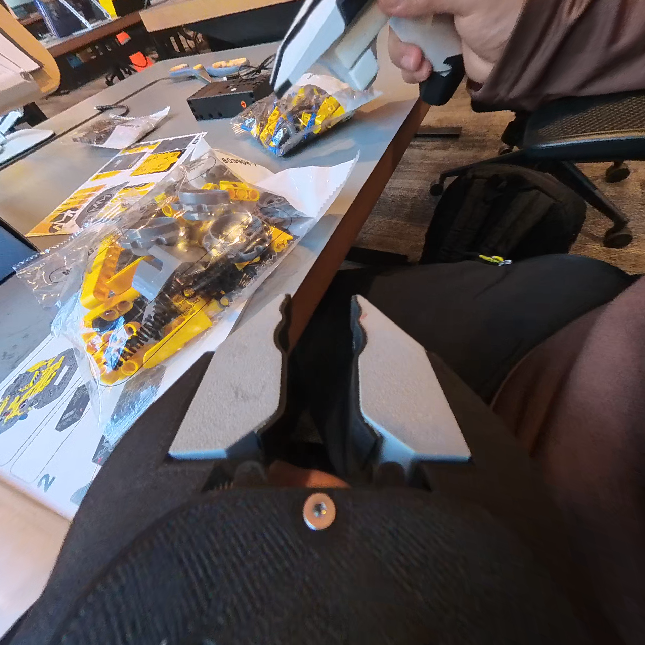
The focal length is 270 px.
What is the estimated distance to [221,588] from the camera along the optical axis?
0.135 feet

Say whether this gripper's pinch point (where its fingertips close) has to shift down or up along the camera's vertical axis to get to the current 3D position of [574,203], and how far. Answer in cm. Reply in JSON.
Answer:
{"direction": "up", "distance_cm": 21.7}

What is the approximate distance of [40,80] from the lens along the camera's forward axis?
0.428m

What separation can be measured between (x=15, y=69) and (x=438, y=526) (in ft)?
2.370

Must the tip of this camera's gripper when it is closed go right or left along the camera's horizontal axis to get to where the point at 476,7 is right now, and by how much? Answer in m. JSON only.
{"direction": "right", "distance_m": 0.101}

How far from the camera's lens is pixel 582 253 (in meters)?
0.930

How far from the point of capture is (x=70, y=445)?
0.129 metres

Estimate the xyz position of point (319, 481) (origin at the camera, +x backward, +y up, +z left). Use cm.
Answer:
(-9.9, -5.8, 0.1)

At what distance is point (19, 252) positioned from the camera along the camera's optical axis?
231 mm

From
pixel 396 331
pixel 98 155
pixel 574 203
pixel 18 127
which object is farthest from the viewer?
pixel 18 127

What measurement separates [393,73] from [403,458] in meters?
0.435

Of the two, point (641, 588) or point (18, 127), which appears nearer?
point (641, 588)

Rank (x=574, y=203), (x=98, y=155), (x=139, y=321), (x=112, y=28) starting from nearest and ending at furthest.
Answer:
(x=139, y=321) → (x=98, y=155) → (x=574, y=203) → (x=112, y=28)

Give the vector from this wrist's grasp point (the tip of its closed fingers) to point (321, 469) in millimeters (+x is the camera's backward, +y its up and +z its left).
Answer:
(-53, -126, 0)

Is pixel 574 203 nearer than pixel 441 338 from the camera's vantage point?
No

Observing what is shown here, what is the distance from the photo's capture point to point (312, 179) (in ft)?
0.559

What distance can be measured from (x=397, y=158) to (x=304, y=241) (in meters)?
0.161

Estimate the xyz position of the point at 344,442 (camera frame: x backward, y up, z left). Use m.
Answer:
(-0.207, -0.091, -0.017)

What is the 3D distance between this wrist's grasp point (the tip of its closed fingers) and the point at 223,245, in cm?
6.3

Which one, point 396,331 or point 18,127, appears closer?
point 396,331

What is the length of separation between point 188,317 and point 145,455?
0.297ft

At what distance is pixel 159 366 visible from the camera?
146mm

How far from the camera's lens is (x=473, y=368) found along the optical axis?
0.199 meters

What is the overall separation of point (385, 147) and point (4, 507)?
325 millimetres

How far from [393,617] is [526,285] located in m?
0.243

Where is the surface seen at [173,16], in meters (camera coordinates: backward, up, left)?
(-0.614, 0.694, 0.339)

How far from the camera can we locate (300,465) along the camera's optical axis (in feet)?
0.681
